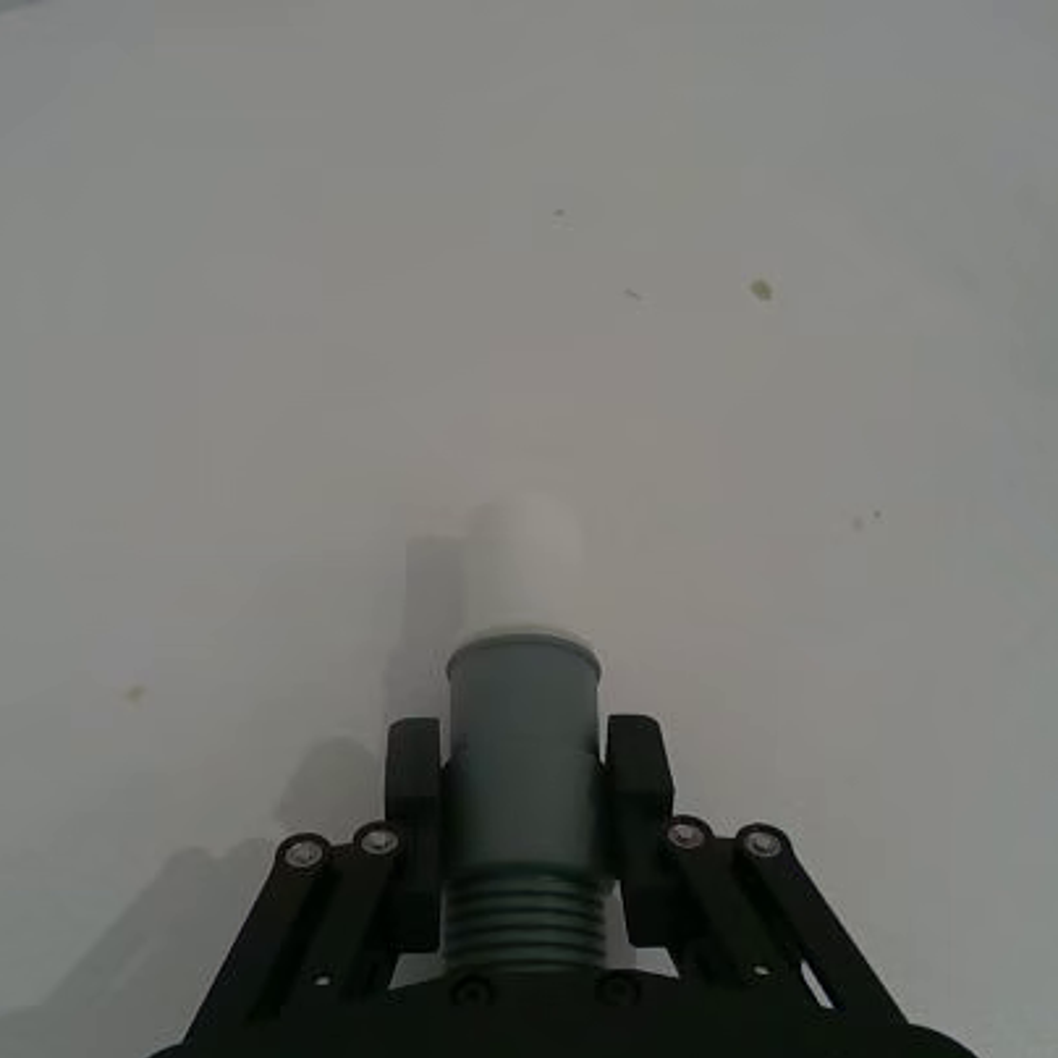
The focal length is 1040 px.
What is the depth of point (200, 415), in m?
0.16
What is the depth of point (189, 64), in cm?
19.6
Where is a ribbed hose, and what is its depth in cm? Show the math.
Position in the image: (509, 917)
Opposite edges: (446, 920), (603, 920)
Size in the image = 603 - 446 = 157 px
Real size ≈ 2.2 cm
Depth = focal length · real size / size in the image = 1040 · 2.2 / 157 = 14.6 cm
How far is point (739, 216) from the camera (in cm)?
20.8
